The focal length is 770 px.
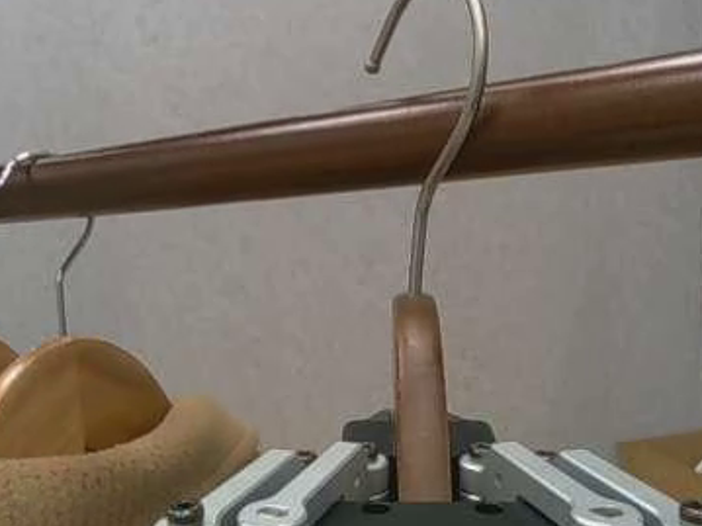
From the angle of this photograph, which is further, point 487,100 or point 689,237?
point 689,237

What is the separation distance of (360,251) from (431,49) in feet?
1.617

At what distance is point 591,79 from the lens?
0.595ft

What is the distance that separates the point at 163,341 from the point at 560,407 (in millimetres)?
964

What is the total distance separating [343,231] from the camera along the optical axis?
5.849 feet

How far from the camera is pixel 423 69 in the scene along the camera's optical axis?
69.19 inches

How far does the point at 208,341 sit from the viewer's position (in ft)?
5.747

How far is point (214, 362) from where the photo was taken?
1756 millimetres

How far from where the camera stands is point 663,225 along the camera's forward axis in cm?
188.6

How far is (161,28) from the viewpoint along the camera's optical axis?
1708mm

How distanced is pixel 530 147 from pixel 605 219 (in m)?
1.776

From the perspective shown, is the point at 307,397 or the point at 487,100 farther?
the point at 307,397

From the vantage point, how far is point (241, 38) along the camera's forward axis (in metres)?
1.733

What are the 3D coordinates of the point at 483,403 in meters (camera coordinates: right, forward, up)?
(0.322, 1.840, -0.340)

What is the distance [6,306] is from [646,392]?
5.003 ft

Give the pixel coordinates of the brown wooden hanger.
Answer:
(423, 394)

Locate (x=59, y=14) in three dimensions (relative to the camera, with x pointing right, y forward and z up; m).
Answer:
(-0.633, 1.678, 0.542)
